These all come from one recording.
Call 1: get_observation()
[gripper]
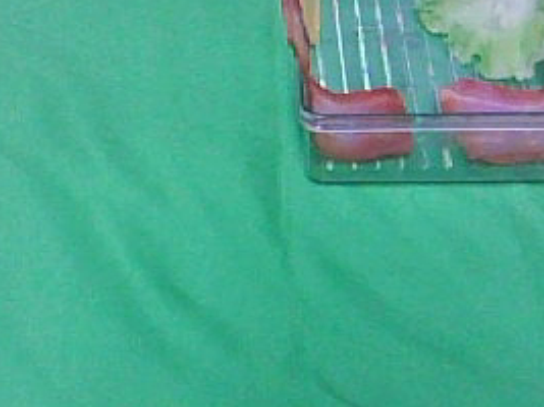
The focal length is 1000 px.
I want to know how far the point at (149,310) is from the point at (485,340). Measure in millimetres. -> 138
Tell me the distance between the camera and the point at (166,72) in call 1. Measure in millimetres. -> 503
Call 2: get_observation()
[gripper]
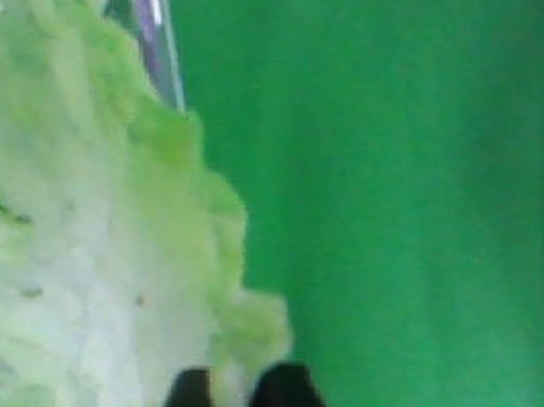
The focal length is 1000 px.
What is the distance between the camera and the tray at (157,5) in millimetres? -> 166
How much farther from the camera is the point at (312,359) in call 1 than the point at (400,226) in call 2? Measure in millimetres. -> 225
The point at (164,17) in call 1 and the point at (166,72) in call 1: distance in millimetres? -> 42
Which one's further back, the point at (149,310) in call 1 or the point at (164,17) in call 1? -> point at (164,17) in call 1
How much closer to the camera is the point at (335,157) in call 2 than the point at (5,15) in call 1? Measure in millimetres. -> 349
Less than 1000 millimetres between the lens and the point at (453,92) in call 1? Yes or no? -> yes
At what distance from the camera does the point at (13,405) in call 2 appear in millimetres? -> 179
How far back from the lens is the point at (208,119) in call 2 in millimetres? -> 173
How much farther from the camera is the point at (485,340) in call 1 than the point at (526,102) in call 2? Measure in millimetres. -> 240
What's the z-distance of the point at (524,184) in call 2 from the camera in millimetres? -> 179
